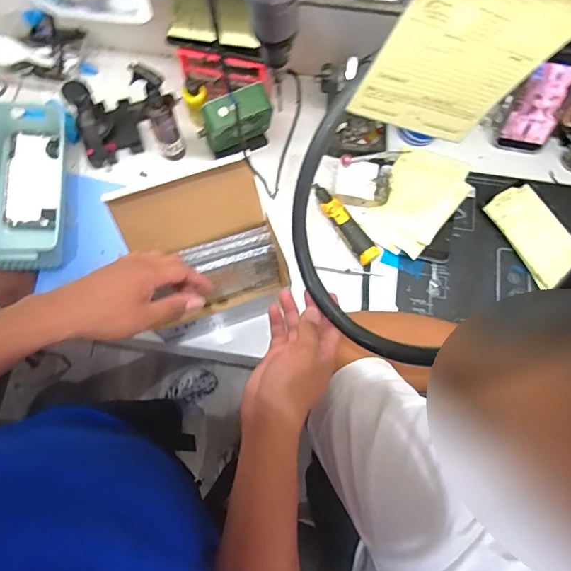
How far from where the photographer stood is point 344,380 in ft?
1.500

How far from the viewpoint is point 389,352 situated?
0.380 m

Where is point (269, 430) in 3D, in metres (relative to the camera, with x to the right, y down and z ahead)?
(-0.014, 0.126, 0.380)

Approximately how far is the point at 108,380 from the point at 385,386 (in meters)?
1.122

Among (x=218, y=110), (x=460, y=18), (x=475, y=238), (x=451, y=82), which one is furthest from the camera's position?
(x=475, y=238)

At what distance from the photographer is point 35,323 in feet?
1.264

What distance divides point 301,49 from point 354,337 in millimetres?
515

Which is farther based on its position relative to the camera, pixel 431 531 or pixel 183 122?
pixel 183 122

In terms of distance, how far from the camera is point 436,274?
0.639m

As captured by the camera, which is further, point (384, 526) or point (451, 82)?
point (384, 526)

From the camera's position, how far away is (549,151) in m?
0.690

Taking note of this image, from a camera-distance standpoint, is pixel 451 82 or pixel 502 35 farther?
pixel 451 82

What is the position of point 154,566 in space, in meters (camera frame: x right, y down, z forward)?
(-0.084, 0.181, 0.279)

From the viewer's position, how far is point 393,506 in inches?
14.34

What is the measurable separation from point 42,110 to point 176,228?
0.320 meters

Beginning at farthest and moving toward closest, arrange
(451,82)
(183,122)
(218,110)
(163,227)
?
(183,122) > (218,110) > (163,227) > (451,82)

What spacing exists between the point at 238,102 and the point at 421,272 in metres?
0.347

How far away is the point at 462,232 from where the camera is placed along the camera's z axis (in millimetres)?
658

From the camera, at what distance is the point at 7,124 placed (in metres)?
0.634

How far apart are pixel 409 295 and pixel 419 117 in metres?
0.325

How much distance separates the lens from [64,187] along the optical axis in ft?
2.102

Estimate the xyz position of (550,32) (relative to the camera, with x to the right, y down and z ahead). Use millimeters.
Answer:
(164, -156, 278)

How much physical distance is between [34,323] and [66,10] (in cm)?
24.9
